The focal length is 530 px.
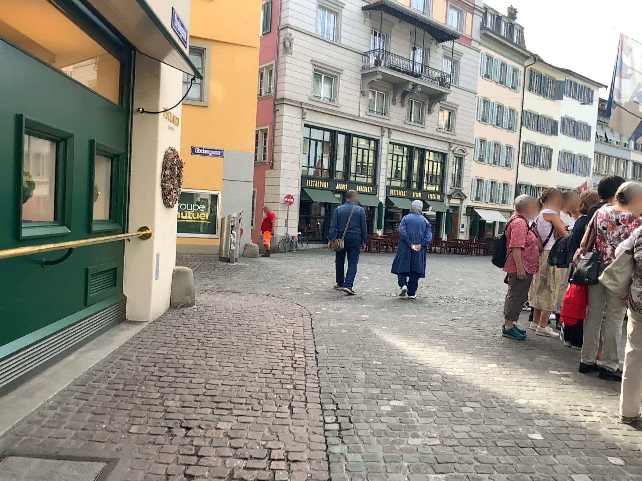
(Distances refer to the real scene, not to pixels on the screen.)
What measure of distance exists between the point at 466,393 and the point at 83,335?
3125mm

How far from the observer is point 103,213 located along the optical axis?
193 inches

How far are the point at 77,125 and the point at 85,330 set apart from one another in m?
1.71

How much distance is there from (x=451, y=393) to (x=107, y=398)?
7.97 feet

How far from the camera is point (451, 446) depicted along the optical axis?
307cm

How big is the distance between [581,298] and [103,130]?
445 cm

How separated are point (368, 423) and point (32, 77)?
10.4 feet

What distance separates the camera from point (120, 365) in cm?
422

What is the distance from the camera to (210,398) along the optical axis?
12.2ft

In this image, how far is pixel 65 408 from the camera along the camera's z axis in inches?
131

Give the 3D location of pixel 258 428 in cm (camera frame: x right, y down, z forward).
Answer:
(-35, 115, 326)

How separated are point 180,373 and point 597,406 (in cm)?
307

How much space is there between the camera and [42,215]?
4.14 m

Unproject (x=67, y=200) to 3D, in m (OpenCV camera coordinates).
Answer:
(-1.95, -0.32, 4.20)

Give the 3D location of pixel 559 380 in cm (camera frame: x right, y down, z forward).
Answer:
(195, 113, 429)

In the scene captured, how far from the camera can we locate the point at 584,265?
14.7 ft

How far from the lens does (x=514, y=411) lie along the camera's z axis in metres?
3.62

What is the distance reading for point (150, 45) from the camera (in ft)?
14.5
